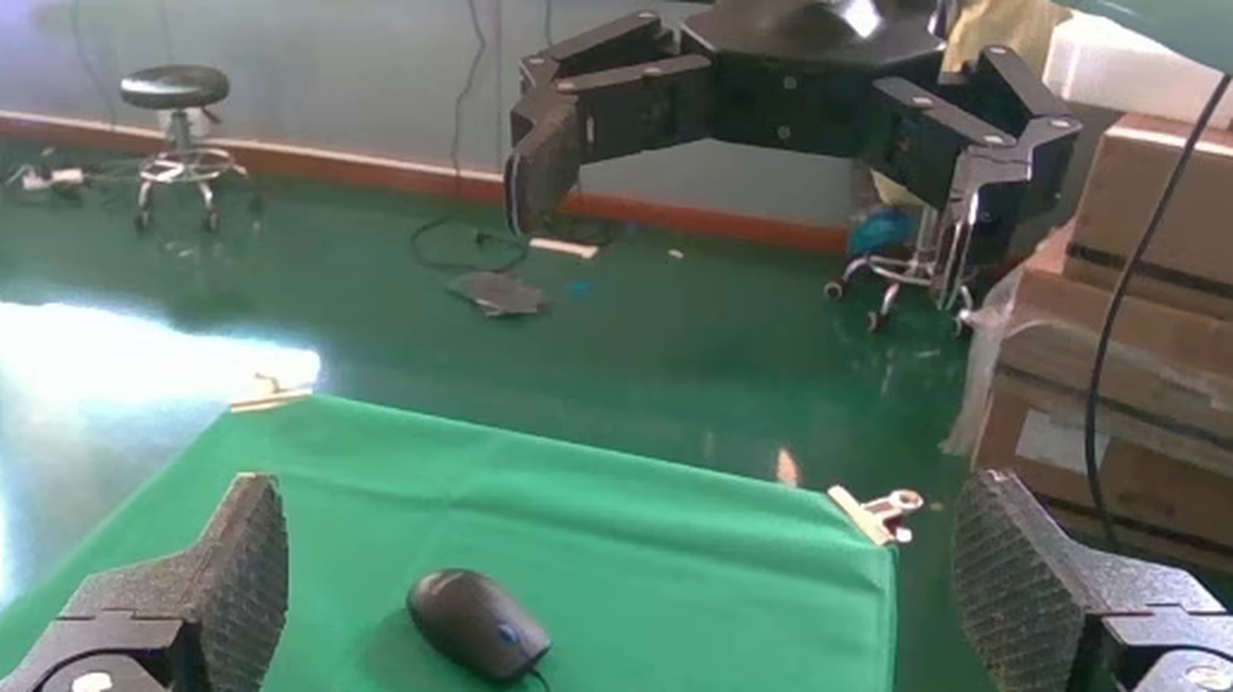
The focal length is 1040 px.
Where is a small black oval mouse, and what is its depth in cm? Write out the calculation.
Pixel: (478, 621)
Edge pixels: (426, 576), (524, 674)
Span in the image = sqrt((524 - 426)^2 + (674 - 576)^2) = 139 px
True span: about 9.6 cm
Depth = focal length * true span / span in the image = 1040 * 9.6 / 139 = 71.8 cm
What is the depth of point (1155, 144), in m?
1.619
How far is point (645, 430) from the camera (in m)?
2.258
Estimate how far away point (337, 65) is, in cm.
322.8
